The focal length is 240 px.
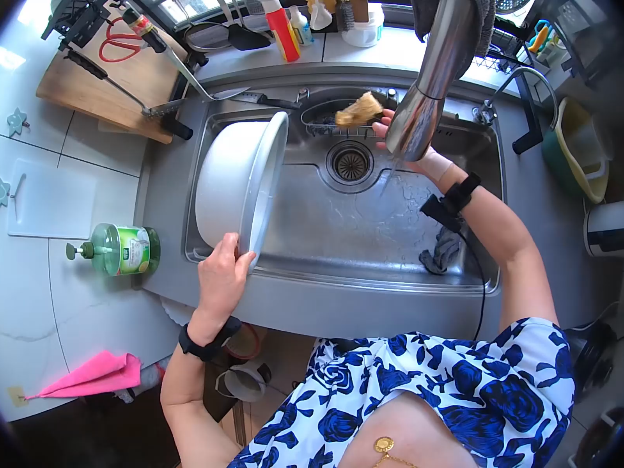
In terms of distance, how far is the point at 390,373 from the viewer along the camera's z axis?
25.4 cm

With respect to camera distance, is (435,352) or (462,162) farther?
(462,162)

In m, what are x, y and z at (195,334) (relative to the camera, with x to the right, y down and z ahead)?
(-0.157, 0.137, 0.277)

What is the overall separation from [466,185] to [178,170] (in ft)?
2.097

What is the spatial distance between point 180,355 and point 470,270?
2.348 ft

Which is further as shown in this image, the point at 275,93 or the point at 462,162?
the point at 462,162

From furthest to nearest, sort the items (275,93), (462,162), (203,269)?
(462,162) > (275,93) > (203,269)

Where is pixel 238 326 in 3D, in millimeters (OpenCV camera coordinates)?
(-118, 150, 354)

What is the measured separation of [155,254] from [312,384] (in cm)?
53.9

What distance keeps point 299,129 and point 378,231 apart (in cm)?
36.7

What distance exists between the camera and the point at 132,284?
1.803 feet

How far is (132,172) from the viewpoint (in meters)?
0.531

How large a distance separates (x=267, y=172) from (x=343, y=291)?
1.099 ft

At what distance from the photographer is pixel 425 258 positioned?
61.2 centimetres

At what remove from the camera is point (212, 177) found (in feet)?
1.095

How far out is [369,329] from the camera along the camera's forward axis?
1.430 ft

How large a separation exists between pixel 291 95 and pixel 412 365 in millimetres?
590

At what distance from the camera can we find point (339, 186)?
2.250ft

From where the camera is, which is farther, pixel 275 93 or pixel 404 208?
pixel 404 208

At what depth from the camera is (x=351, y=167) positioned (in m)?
0.747

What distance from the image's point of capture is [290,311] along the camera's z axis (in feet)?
1.512

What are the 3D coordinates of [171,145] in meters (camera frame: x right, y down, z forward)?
(-0.382, -0.235, 0.539)

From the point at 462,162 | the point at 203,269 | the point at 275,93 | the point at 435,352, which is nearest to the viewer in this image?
the point at 435,352
